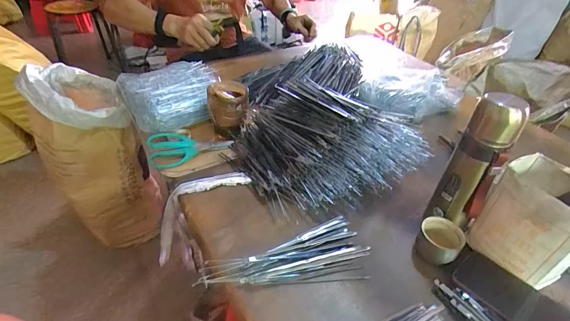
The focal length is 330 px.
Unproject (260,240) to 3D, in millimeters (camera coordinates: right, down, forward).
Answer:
(-40, 127, 528)

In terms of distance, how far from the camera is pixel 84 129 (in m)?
0.918

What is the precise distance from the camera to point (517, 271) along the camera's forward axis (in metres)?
0.477

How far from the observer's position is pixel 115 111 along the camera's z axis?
36.04 inches

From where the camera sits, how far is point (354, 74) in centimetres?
93.4

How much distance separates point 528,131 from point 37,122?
1558mm

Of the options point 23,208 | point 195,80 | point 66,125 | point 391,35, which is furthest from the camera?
point 391,35

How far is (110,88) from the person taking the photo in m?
1.032

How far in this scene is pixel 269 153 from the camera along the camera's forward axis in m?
0.631

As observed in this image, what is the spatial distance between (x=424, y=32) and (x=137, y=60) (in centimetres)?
157.3

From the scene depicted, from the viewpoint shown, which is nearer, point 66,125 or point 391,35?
point 66,125

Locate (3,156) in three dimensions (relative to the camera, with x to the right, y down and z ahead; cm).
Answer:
(-110.3, -1.7, 129.6)

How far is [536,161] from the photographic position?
19.26 inches

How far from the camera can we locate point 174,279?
1122 millimetres

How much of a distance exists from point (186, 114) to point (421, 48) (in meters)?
1.386

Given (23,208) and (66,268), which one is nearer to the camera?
(66,268)

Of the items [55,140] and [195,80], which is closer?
[195,80]

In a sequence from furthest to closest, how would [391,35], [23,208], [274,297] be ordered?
[391,35], [23,208], [274,297]

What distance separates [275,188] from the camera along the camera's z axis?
589mm

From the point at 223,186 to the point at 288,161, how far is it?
0.127 meters

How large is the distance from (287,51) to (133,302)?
38.88 inches

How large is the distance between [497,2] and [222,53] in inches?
78.38

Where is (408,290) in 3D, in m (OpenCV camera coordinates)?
(0.179, 0.189, 0.481)
